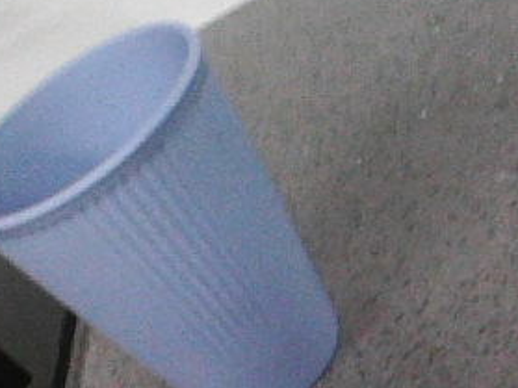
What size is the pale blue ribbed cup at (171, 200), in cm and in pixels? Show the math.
Physical span ≈ 12.1 cm
Opposite edges: (31, 95), (337, 325)
Span in pixels = sqrt((337 - 31)^2 + (325 - 95)^2) = 383 px
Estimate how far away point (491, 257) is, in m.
0.283
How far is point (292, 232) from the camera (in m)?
0.270
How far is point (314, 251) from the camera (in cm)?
33.5
